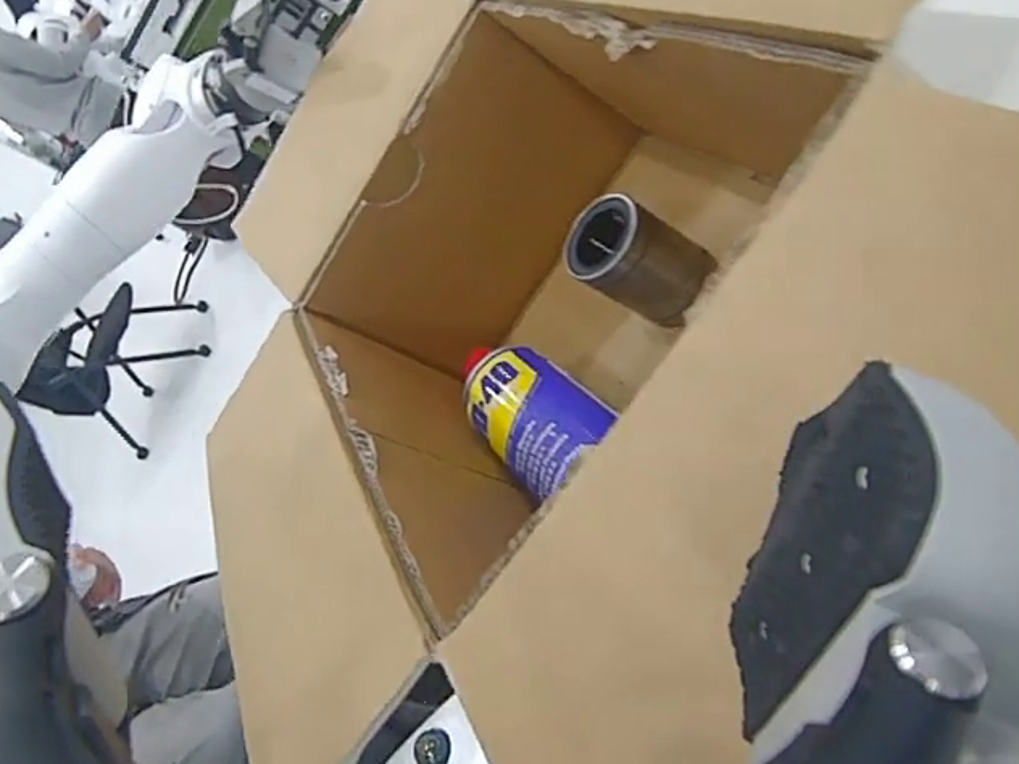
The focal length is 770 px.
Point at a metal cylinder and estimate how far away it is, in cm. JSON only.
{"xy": [624, 252], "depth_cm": 39.8}
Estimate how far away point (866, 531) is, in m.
0.080
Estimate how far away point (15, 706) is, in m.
0.072
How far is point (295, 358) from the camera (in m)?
0.471
